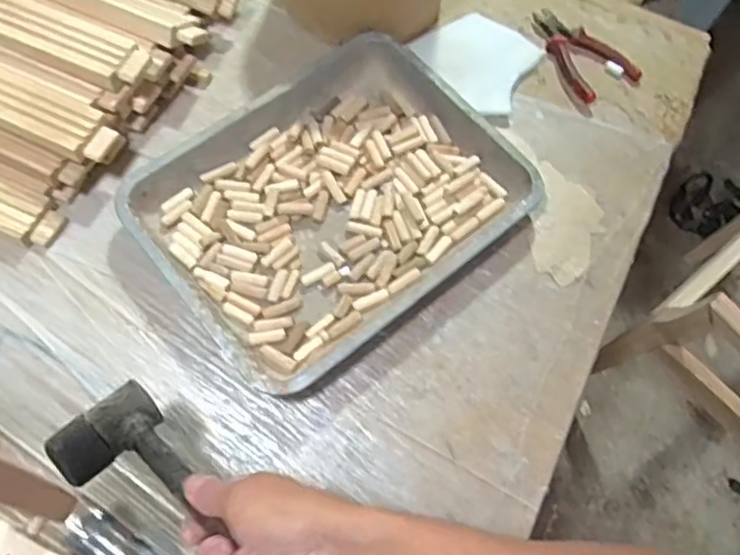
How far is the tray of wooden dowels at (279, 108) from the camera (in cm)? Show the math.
Edges: (189, 307), (459, 96)
Real span across the line of sight ≈ 37.1 cm
Span in the image = √((459 - 189)² + (307 - 96)²) = 343 px
Focal length ≈ 670 px
Distance = focal length × real span / span in the image = 670 × 37.1 / 343 = 72.5 cm
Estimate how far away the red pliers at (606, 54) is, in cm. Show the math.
Edges: (532, 13), (636, 85)
Real span across the line of sight ≈ 16.1 cm
Span in the image = √((636 - 532)² + (85 - 13)²) = 126 px
Distance = focal length × real span / span in the image = 670 × 16.1 / 126 = 85.6 cm
